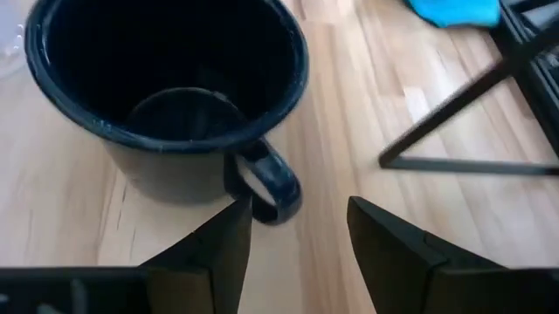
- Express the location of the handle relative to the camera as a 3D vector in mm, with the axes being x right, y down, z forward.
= (-4, 3, 116)
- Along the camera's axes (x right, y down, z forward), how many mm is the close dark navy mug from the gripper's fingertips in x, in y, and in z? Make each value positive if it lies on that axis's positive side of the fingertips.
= (-77, -74, 77)
